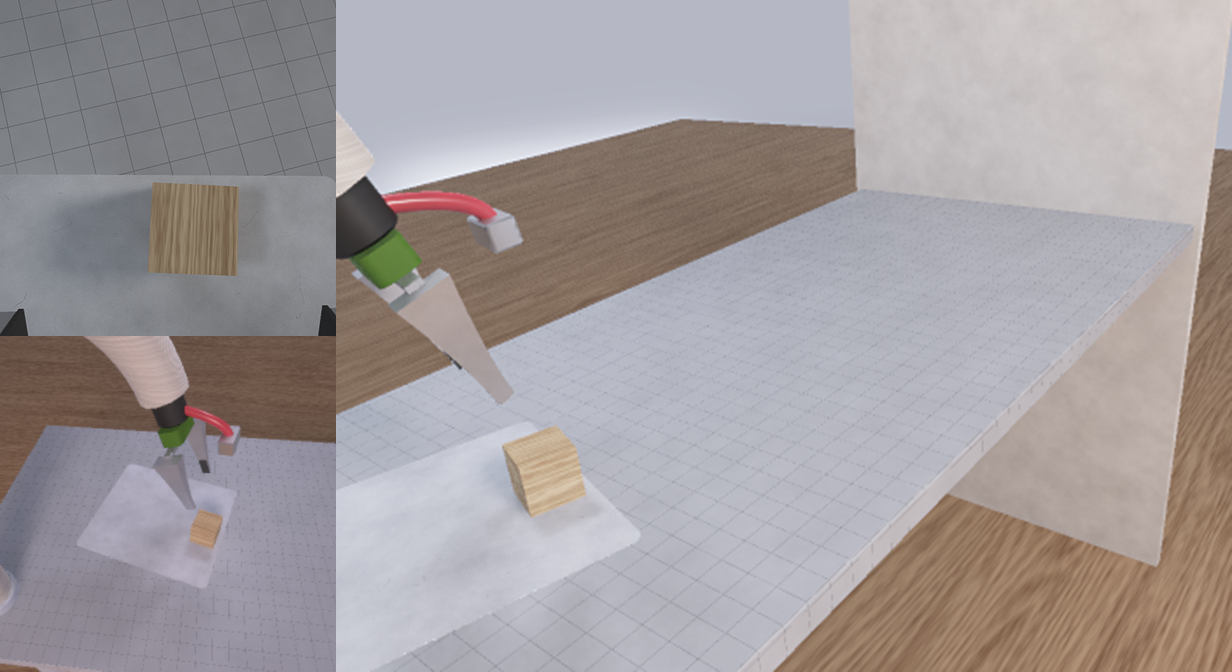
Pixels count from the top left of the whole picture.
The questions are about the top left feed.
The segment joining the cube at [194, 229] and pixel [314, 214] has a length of 0.106 m.
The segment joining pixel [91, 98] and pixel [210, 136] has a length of 0.093 m.
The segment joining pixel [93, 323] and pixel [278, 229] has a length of 0.144 m.
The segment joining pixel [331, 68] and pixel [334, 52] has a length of 0.014 m.
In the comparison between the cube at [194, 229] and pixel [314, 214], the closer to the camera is the cube at [194, 229].
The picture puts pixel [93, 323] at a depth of 0.205 m.
